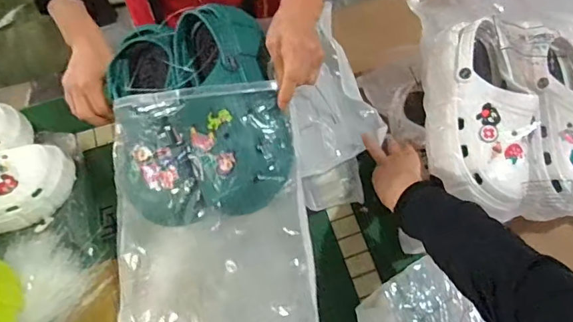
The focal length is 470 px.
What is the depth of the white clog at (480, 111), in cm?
65.5
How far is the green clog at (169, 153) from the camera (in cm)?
59.7
